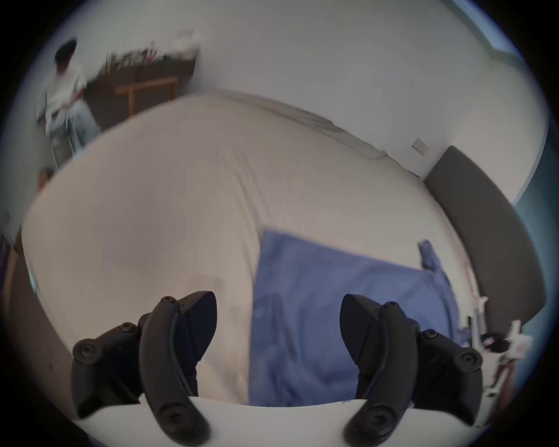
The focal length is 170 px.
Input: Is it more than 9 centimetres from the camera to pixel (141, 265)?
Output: yes
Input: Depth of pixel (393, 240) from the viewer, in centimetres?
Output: It's about 38.2 centimetres away.
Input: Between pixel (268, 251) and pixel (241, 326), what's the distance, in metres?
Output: I'd say 0.119 metres.
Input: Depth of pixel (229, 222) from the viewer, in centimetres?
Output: Pixel (229, 222) sits about 26.8 centimetres away.
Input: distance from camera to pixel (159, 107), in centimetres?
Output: Pixel (159, 107) sits about 54.4 centimetres away.
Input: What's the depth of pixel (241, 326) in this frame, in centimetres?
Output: Depth: 17.6 centimetres.
